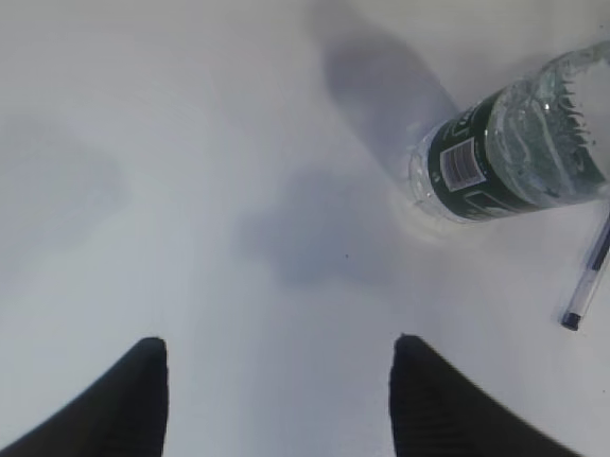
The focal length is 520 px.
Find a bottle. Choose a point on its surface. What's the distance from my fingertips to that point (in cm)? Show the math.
Where the fingertips would meet: pixel (280, 374), depth ≈ 12.0 cm
Bottle: pixel (528, 151), depth ≈ 20.2 cm
Ahead = object depth - fingertip depth = 20.2 - 12.0 = 8.2 cm
Right of the fingertips ≈ 9.7 cm
Down from the fingertips ≈ -6.5 cm
Straight-line distance = √(ahead² + right² + down²) = √(8.2² + 9.7² + (-6.5)²) = 14.3 cm
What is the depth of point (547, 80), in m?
0.19
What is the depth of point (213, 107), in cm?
27.8
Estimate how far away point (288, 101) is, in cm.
28.7
